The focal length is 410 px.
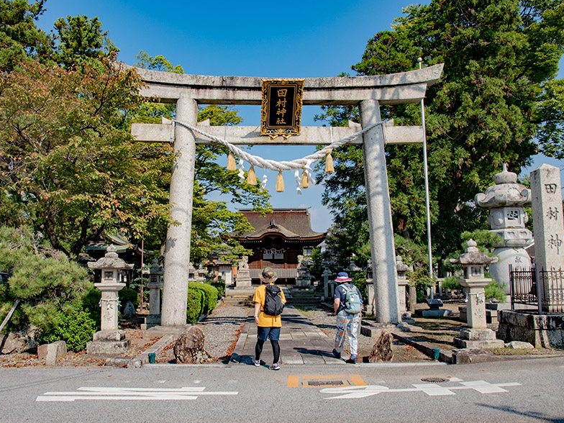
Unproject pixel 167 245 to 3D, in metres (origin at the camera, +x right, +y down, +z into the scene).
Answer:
(-2.74, 0.82, 9.80)

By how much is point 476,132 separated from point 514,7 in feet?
18.8

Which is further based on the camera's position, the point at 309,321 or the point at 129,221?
the point at 309,321

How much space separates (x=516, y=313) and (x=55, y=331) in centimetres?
879

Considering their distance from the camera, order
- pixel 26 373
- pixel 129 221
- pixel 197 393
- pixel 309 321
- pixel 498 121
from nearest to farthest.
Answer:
1. pixel 197 393
2. pixel 26 373
3. pixel 129 221
4. pixel 309 321
5. pixel 498 121

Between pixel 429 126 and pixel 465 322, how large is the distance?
8.93 metres

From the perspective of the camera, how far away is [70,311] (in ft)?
25.3

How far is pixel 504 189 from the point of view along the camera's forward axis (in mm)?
10736

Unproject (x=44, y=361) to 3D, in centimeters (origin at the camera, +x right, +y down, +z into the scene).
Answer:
(-411, 260, 705)

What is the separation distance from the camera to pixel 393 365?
252 inches

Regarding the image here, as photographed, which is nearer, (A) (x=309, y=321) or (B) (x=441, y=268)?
(A) (x=309, y=321)

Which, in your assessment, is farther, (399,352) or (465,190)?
(465,190)

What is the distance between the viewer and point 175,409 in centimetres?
425

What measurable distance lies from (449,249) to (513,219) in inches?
356

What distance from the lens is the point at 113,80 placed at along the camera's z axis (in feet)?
27.8

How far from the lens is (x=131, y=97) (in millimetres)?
9012

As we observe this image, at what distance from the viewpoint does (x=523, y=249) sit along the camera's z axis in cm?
1096

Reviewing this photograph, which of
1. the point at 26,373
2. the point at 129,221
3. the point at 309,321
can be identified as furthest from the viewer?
the point at 309,321

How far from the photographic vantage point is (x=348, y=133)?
411 inches

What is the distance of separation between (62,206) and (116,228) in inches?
53.6

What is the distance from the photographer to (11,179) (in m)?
8.52

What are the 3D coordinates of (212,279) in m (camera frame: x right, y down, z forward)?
(-4.32, 4.23, 25.32)

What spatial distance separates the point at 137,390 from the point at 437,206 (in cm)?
1551
